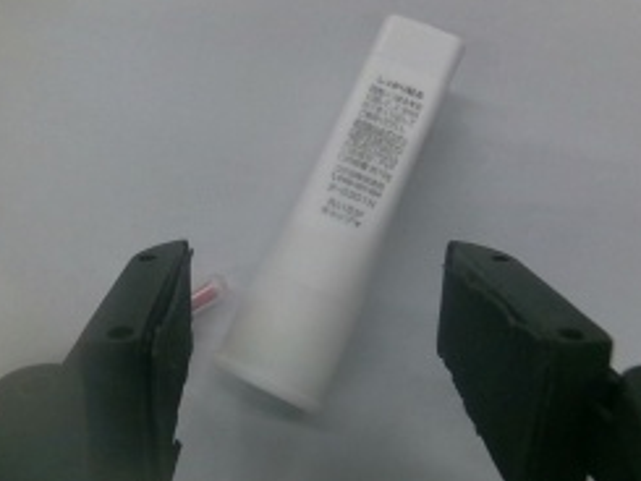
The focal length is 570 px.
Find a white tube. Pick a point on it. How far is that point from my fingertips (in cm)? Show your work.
Where the fingertips would meet: at (310, 291), depth ≈ 11.2 cm
White tube: at (344, 207), depth ≈ 11.9 cm
Ahead = object depth - fingertip depth = 11.9 - 11.2 = 0.7 cm
Right of the fingertips ≈ 0.8 cm
Down from the fingertips ≈ -1.7 cm
Distance = √(ahead² + right² + down²) = √(0.7² + 0.8² + (-1.7)²) = 2.0 cm
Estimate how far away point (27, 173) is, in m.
0.146
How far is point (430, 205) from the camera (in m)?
0.140
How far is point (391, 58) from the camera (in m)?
0.126
